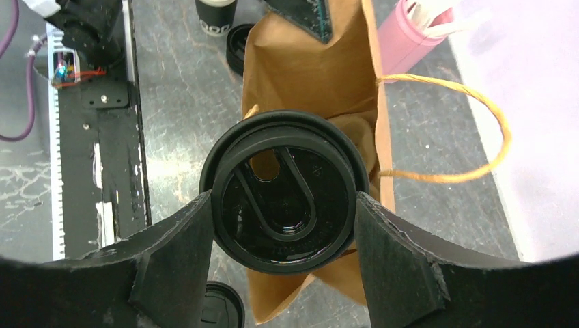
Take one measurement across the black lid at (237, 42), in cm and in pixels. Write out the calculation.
Physical size ≈ 8.0 cm
Edge pixels: (231, 69), (242, 24)
Size in pixels = √((242 - 231)² + (69 - 24)²) = 46 px
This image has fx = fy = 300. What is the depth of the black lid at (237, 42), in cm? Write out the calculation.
Depth = focal length · physical size / size in pixels = 300 · 8.0 / 46 = 52.2 cm
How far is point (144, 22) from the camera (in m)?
0.541
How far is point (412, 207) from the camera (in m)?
0.584
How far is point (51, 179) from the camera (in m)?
0.443
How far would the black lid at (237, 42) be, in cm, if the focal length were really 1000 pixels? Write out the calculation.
Depth = focal length · physical size / size in pixels = 1000 · 8.0 / 46 = 173.9 cm
